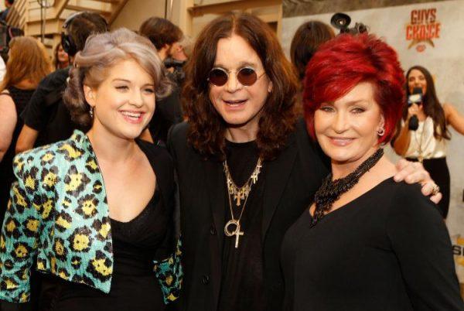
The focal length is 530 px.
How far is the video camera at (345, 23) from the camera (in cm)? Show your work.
Edges: (331, 24), (366, 26)
Real size ≈ 23.0 cm
Size in the image = √((366 − 331)² + (26 − 24)²) = 35 px
Depth = focal length × real size ÷ size in the image = 530 × 23.0 ÷ 35 = 348.3 cm
